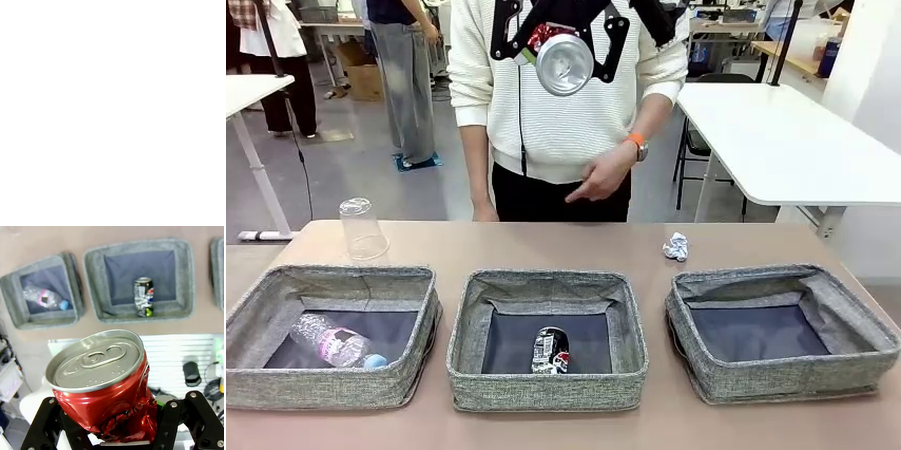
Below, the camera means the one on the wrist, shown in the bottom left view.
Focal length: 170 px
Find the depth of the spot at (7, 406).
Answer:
321.8 cm.
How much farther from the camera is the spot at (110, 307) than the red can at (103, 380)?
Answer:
Looks like 46.4 cm.
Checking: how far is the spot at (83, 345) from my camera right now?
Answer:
13.3 cm, roughly.
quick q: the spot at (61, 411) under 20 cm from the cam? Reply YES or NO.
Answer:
YES.
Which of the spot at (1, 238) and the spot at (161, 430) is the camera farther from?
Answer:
The spot at (1, 238) lies farther out.
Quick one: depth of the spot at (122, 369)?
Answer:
Maybe 9.4 cm.
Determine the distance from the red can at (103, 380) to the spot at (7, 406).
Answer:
Around 425.7 cm.
